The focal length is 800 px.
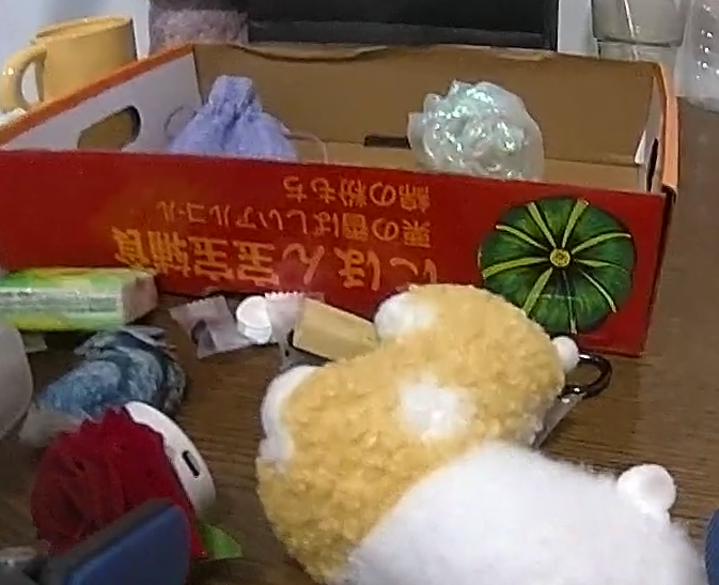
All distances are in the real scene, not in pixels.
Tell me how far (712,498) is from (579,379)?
0.076 metres

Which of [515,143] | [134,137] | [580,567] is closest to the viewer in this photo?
[580,567]

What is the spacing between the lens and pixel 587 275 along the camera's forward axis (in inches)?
11.45

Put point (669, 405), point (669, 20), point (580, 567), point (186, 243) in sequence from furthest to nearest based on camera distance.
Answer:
point (669, 20) > point (186, 243) > point (669, 405) > point (580, 567)

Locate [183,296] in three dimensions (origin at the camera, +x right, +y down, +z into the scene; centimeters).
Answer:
(-8.2, 0.2, 36.4)

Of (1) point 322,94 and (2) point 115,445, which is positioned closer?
(2) point 115,445

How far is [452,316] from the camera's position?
227 millimetres

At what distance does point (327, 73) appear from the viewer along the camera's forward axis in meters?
0.528

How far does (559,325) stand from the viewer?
30.6 cm

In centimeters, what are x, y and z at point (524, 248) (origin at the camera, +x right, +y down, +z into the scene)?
(6.2, -1.7, 29.5)

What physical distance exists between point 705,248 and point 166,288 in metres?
0.274

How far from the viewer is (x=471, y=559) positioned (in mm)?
167

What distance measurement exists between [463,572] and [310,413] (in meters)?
0.054

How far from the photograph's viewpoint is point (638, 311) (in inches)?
11.49

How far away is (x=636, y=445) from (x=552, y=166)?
0.268 metres

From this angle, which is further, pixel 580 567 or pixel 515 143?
pixel 515 143

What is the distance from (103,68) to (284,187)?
41.6 centimetres

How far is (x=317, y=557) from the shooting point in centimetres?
19.5

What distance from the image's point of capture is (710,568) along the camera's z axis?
0.398 feet

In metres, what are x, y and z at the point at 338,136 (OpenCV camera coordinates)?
(-0.016, -0.108, 0.546)

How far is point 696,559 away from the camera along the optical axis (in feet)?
0.542

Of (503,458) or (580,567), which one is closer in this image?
(580,567)

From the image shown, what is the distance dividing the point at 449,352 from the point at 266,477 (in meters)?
0.059
